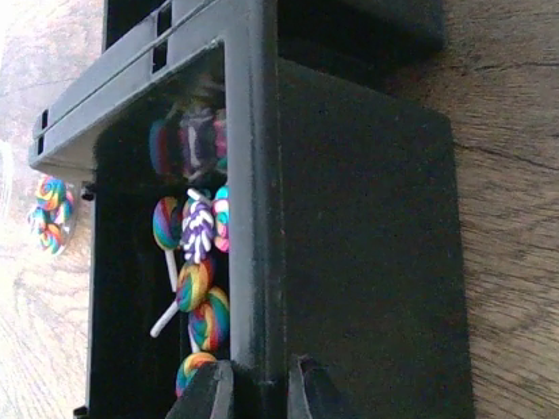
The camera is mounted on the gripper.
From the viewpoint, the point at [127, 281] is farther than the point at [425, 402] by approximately 0.112 m.
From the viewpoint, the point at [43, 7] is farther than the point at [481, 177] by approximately 0.360 m.
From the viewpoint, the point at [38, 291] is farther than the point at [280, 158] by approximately 0.326 m.
